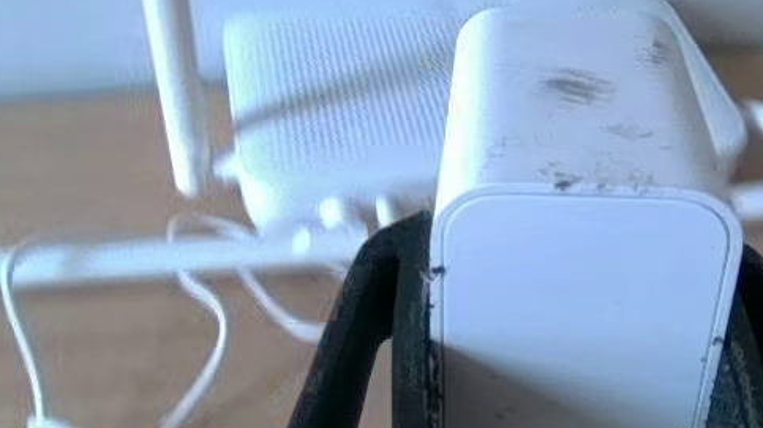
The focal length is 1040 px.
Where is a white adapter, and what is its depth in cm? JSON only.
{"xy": [585, 255], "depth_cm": 9.1}
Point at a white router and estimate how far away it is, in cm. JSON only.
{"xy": [338, 76], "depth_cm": 39.7}
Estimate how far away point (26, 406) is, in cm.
32.8
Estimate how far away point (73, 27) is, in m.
0.43
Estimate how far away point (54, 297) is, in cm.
35.7
